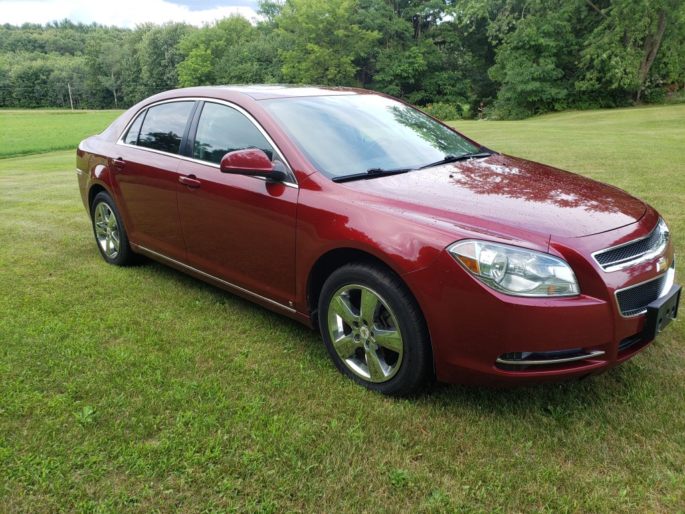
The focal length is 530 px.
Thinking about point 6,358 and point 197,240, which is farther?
point 197,240

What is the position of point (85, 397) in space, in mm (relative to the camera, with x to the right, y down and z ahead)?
(-1396, 766, 2869)

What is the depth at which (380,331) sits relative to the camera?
2764 mm

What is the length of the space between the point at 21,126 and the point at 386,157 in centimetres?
5104

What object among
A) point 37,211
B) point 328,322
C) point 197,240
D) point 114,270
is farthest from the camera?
point 37,211

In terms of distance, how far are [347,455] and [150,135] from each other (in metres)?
3.21

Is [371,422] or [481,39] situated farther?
[481,39]

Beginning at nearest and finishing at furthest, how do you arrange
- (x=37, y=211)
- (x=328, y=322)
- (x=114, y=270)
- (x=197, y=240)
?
(x=328, y=322) → (x=197, y=240) → (x=114, y=270) → (x=37, y=211)

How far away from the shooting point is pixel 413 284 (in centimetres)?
251

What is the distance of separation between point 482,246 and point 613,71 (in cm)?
3670

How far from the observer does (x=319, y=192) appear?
297 cm

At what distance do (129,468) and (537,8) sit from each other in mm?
43687

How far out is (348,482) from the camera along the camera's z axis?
225 centimetres

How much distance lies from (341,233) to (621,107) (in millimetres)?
38916

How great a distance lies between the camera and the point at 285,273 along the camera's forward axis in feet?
10.6

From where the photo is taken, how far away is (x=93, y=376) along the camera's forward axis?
10.1 feet

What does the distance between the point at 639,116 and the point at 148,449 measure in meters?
28.7

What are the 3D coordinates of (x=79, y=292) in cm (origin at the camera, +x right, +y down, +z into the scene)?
(-221, 30, 443)

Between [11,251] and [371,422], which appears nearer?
[371,422]

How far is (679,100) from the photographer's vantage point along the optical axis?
110 feet

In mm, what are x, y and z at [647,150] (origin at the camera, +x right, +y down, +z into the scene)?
(6997, -2445, 12078)

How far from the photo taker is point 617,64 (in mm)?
33031

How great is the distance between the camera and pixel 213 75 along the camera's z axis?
7975 centimetres
